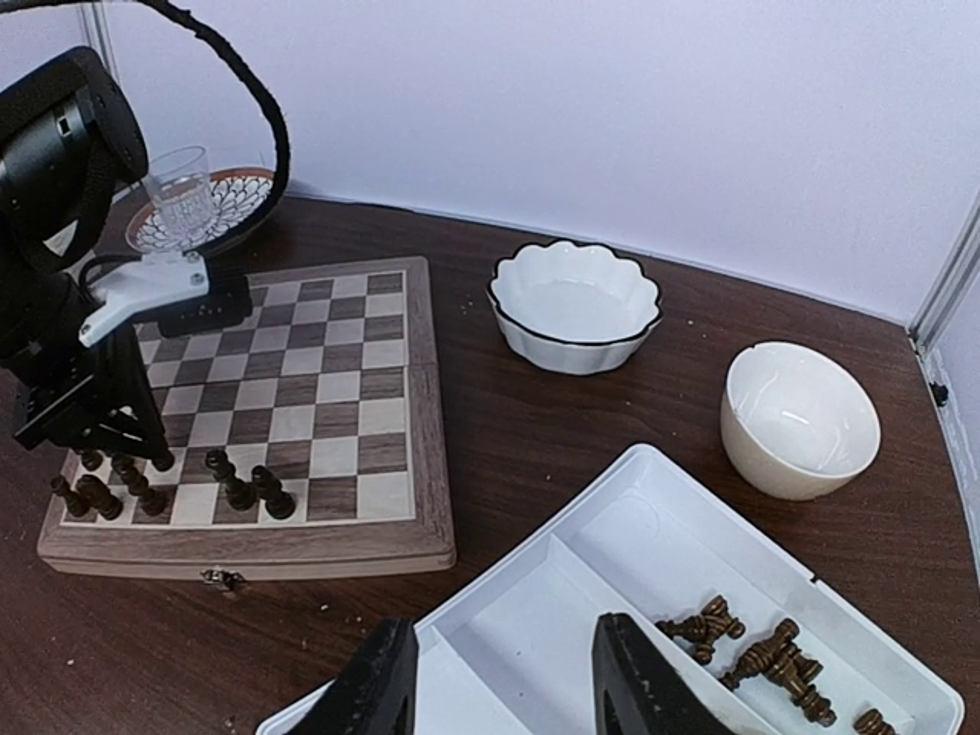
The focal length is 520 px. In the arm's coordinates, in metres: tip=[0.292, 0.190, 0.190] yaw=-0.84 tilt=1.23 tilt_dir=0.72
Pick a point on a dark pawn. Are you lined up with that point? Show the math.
Dark pawn: at (280, 504)
Where the gripper would land if it went straight down: (503, 734)
Error right in the picture: about -0.125 m
Error up in the picture: about 0.114 m
Picture right, in the arm's axes = (cos(yaw), sin(yaw)) = (cos(-0.84), sin(-0.84)) = (0.667, -0.745)
Picture up, in the arm's axes = (-sin(yaw), cos(yaw)) = (0.745, 0.667)
Move = error right * picture right + error up * picture up = -0.125 * (0.667, -0.745) + 0.114 * (0.745, 0.667) = (0.002, 0.169) m
New position = tip + move = (0.292, 0.190) + (0.002, 0.169) = (0.294, 0.359) m
Length of the move = sqrt(0.002^2 + 0.169^2) = 0.169 m
Lined up (within 0.02 m)? 0.169 >= 0.02, so no
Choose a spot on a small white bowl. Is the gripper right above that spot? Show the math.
Small white bowl: at (801, 429)
Where the gripper would land if it went straight down: (503, 734)
Error right in the picture: about 0.225 m
Error up in the picture: about 0.184 m
Picture right, in the arm's axes = (cos(yaw), sin(yaw)) = (cos(-0.84), sin(-0.84)) = (0.667, -0.745)
Picture up, in the arm's axes = (-sin(yaw), cos(yaw)) = (0.745, 0.667)
Move = error right * picture right + error up * picture up = 0.225 * (0.667, -0.745) + 0.184 * (0.745, 0.667) = (0.287, -0.045) m
New position = tip + move = (0.292, 0.190) + (0.287, -0.045) = (0.579, 0.145) m
Length of the move = sqrt(0.287^2 + (-0.045)^2) = 0.291 m
Lined up (within 0.02 m)? 0.291 >= 0.02, so no
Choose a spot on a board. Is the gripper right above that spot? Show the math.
Board: at (317, 391)
Where the gripper would land if it went straight down: (503, 734)
Error right in the picture: about -0.126 m
Error up in the picture: about 0.210 m
Picture right, in the arm's axes = (cos(yaw), sin(yaw)) = (cos(-0.84), sin(-0.84)) = (0.667, -0.745)
Picture up, in the arm's axes = (-sin(yaw), cos(yaw)) = (0.745, 0.667)
Move = error right * picture right + error up * picture up = -0.126 * (0.667, -0.745) + 0.210 * (0.745, 0.667) = (0.072, 0.234) m
New position = tip + move = (0.292, 0.190) + (0.072, 0.234) = (0.364, 0.424) m
Length of the move = sqrt(0.072^2 + 0.234^2) = 0.245 m
Lined up (within 0.02 m)? 0.245 >= 0.02, so no
